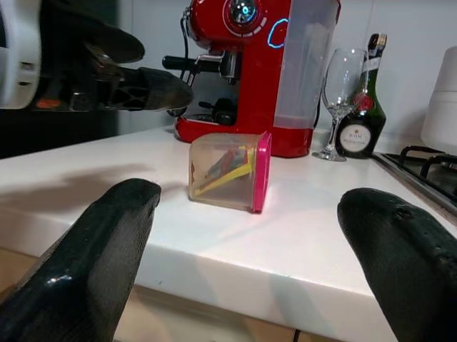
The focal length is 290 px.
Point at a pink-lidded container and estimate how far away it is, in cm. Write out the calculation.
Pixel: (227, 171)
Opposite edges: (188, 167), (268, 173)
Span in pixels = sqrt((268 - 188)**2 + (173 - 167)**2) = 80 px
Physical span ~ 7.5 cm
Distance = focal length * physical span / span in pixels = 290 * 7.5 / 80 = 27.2 cm
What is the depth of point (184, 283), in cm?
19.1
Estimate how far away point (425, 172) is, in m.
0.43
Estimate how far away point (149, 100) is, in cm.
20.3
